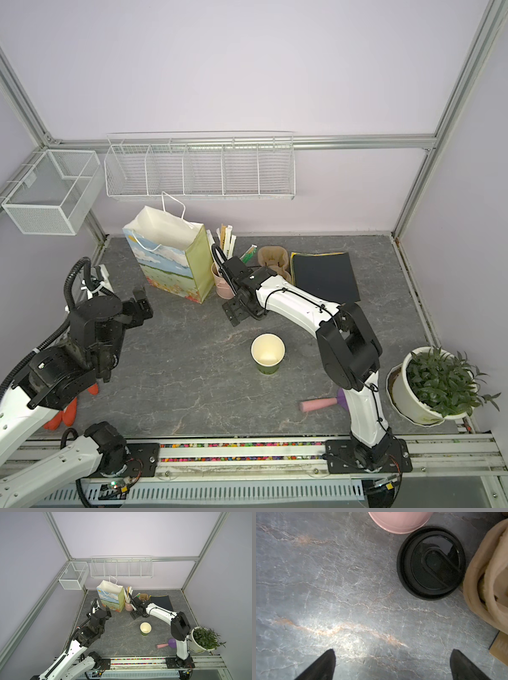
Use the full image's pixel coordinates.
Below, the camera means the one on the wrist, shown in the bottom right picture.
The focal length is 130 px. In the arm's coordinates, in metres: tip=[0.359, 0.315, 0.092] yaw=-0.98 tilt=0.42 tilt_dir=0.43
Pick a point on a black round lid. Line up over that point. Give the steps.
Black round lid: pixel (430, 562)
Going straight down, the gripper lands at: (386, 619)
Error right in the image: about 0.054 m
Error up in the image: about 0.070 m
Image right, in the arm's axes = (cos(yaw), sin(yaw)) = (cos(-0.98), sin(-0.98)) = (0.557, -0.830)
Image up, in the arm's axes = (-sin(yaw), cos(yaw)) = (0.830, 0.557)
Move = error right * image right + error up * image up = 0.054 * (0.557, -0.830) + 0.070 * (0.830, 0.557) = (0.088, -0.006) m
Goal = tip + move = (0.359, 0.315) + (0.088, -0.006) = (0.447, 0.309) m
Distance to move = sqrt(0.088^2 + (-0.006)^2) = 0.088 m
Lined up before moving (within 0.02 m)? 0.088 >= 0.02, so no
